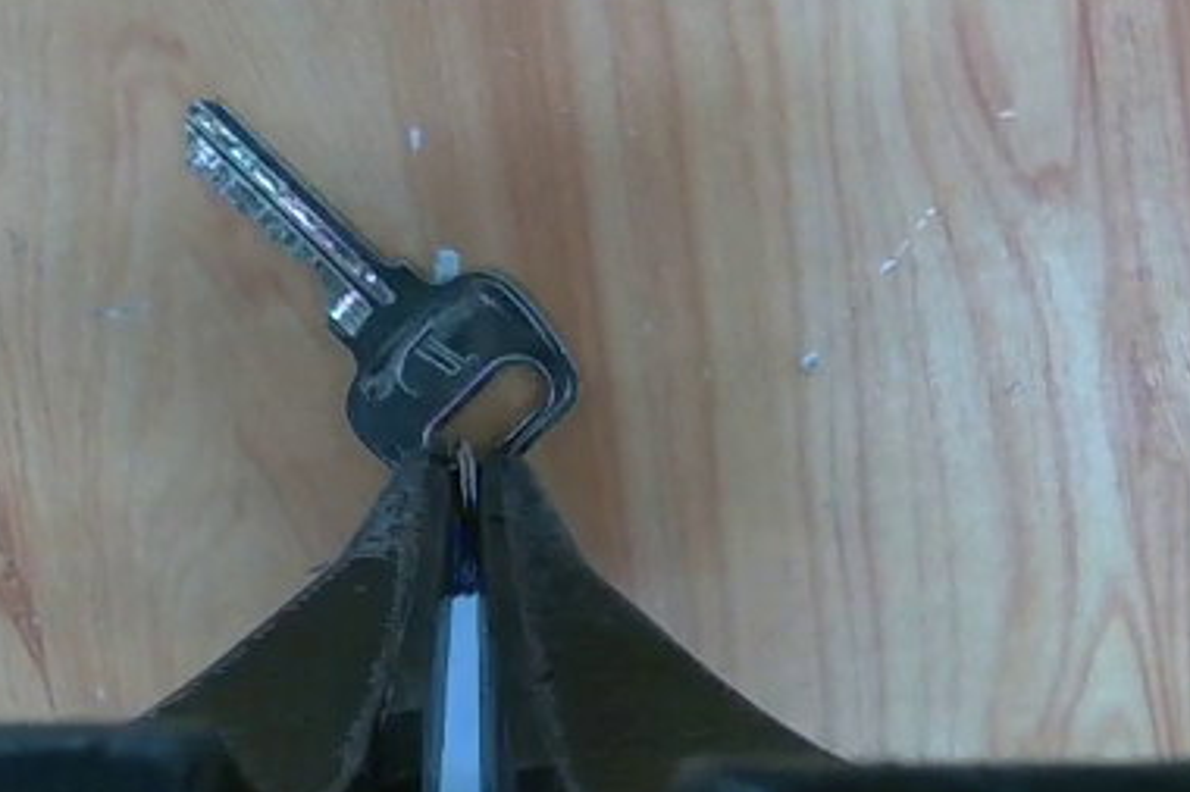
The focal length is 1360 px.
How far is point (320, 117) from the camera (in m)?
0.149
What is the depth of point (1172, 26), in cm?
13.3
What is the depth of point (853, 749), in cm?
15.6
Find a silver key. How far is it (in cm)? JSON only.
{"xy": [430, 336], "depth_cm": 14.8}
